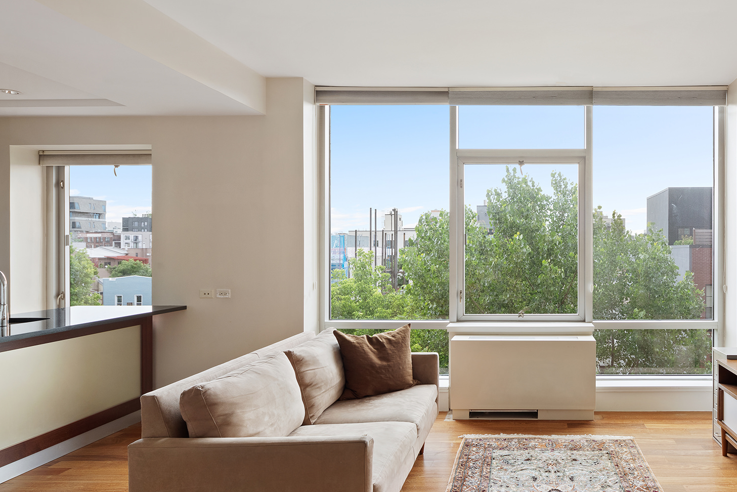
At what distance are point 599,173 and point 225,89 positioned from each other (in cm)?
300

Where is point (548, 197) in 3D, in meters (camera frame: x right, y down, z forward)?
(1.51, -0.40, 4.82)

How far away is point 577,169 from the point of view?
4803 millimetres

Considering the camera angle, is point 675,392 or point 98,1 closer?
point 98,1

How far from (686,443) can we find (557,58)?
275 cm

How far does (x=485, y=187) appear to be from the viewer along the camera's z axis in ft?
16.1

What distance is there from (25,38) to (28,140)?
2.09 m

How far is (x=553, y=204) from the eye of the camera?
4.82 m

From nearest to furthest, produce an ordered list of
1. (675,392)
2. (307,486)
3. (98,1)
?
(307,486) < (98,1) < (675,392)

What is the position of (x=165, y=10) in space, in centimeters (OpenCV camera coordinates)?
(-112, -130, 345)

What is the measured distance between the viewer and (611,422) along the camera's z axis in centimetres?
426

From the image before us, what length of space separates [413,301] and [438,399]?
835 mm

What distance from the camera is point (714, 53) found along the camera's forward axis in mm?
3853

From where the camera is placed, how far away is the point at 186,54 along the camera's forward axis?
371 cm

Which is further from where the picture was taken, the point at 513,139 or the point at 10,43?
the point at 513,139

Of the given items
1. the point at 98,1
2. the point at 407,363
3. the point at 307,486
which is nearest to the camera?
the point at 307,486

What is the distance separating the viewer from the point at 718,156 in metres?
4.63

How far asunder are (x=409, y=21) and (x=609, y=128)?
7.32 ft

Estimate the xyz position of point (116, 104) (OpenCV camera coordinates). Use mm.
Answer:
(-1860, -1046, 4596)

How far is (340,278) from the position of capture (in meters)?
5.05

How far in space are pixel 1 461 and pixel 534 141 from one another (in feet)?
14.0

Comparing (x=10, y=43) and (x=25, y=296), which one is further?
(x=25, y=296)

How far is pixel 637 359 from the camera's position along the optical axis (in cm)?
473
